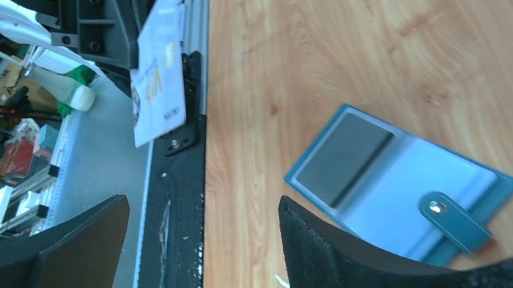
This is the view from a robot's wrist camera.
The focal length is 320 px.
Does the white VIP credit card at <157, 94> sit on the left-hand side of the gripper in this picture? Yes or no? -> yes
What forward distance along the tool axis separates the fingertips from the white VIP credit card at <157, 94>? Roughly is fine. -> Something like 3 cm.
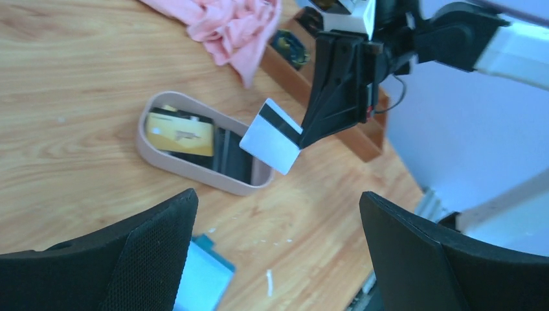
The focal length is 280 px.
Does the white credit card sit on the left-hand side of the gripper in this picture? Yes or no? -> yes
What forward distance along the tool axis separates the fingertips from the white credit card? Roughly is fine. -> Something like 11 cm.
